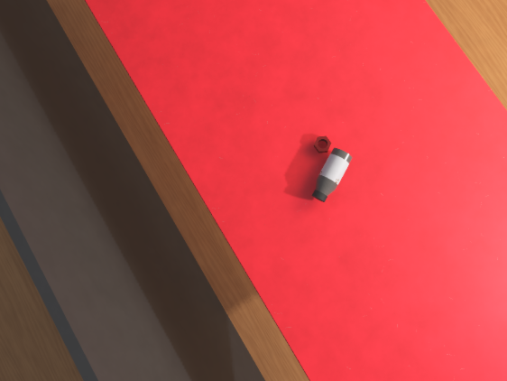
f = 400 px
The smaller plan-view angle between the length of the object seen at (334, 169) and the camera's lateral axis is 61°.
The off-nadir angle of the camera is 9°.
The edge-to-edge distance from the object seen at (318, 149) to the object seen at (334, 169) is 0.8 cm.
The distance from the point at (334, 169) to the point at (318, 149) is 6.2 cm.
